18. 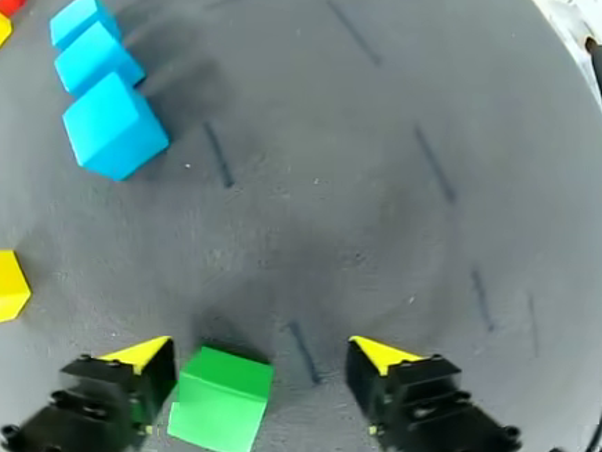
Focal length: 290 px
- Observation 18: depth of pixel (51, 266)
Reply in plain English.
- Somewhere near 10.7 cm.
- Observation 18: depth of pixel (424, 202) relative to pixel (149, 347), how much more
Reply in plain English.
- My estimate is 3.4 cm.
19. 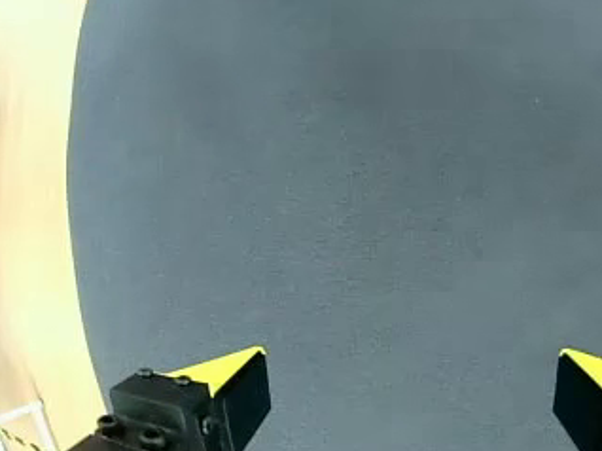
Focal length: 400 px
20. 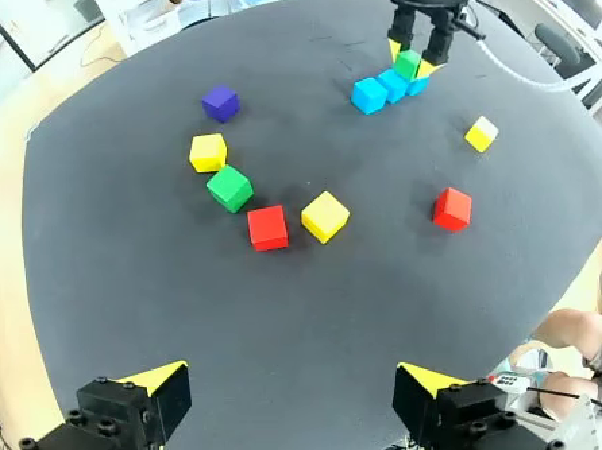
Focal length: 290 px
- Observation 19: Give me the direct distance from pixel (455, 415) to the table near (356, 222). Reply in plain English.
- Roughly 12.5 cm.
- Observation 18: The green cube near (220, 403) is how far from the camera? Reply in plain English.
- 7.7 cm.
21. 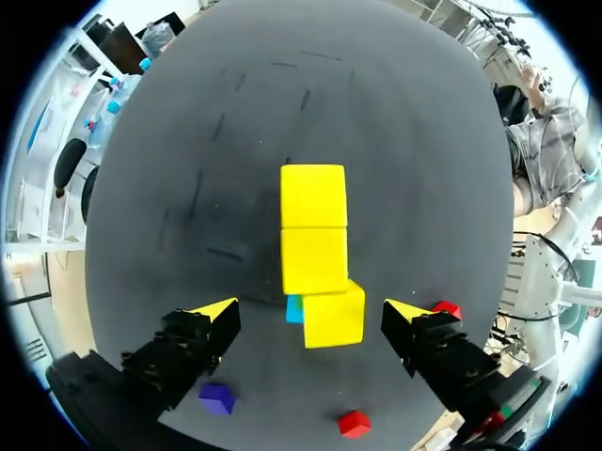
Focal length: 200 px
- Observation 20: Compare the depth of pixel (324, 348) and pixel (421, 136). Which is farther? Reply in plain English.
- Pixel (421, 136), I'd say.
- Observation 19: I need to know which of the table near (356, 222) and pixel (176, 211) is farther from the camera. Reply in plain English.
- Pixel (176, 211) is more distant.
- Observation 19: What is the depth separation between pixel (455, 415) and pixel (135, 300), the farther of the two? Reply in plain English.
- Just about 6.6 cm.
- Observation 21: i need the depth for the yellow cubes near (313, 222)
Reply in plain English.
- Close to 9.1 cm.
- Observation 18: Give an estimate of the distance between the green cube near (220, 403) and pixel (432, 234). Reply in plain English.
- It's about 10.2 cm.
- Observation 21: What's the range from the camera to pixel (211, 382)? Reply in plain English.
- About 16.6 cm.
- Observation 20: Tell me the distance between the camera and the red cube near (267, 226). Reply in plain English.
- It's about 24.1 cm away.
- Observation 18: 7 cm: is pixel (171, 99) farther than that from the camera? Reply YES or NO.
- YES
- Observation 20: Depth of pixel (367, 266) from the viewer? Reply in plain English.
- That's 26.0 cm.
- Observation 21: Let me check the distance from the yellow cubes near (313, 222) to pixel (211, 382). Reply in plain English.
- That's roughly 23.8 cm.
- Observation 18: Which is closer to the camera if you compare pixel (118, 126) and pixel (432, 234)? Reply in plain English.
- Pixel (118, 126), I think.
